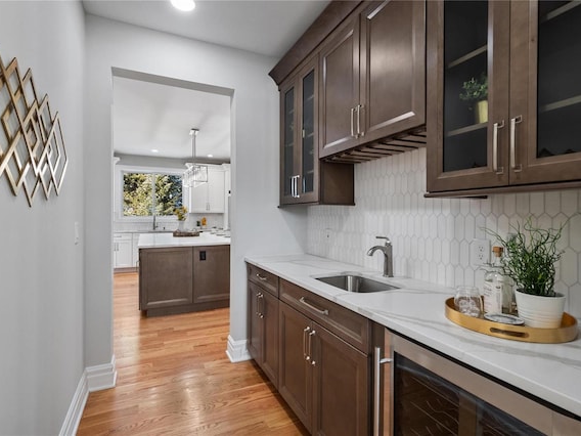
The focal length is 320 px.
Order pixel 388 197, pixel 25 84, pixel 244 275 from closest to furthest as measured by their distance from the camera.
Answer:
pixel 25 84, pixel 388 197, pixel 244 275

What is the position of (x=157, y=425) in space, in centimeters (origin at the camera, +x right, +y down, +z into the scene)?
(-81, 126, 196)

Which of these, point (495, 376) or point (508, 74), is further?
point (508, 74)

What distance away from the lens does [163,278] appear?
414 cm

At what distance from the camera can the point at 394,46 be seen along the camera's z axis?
1564mm

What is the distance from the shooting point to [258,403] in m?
2.18

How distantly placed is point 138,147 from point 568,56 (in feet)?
23.6

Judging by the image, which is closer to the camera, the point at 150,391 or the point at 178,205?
the point at 150,391

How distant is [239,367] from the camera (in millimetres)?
2705

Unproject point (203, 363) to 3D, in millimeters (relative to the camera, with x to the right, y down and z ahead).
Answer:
(-754, 1259, 2767)

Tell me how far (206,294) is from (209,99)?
2.56 m

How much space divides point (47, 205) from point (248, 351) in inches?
78.4

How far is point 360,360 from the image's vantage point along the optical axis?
4.31 ft

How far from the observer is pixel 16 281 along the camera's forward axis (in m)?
1.10

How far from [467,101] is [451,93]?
0.29 feet

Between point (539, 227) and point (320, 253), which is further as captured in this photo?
point (320, 253)

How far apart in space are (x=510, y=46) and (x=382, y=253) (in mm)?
1416

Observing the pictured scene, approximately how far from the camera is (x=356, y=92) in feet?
6.09

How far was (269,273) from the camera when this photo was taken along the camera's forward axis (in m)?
2.37

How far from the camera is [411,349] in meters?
1.07

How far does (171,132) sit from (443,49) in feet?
16.9

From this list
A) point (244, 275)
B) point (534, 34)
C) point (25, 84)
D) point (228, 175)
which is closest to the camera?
point (534, 34)

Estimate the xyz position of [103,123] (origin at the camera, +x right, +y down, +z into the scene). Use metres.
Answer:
(-1.40, -0.71, 2.42)
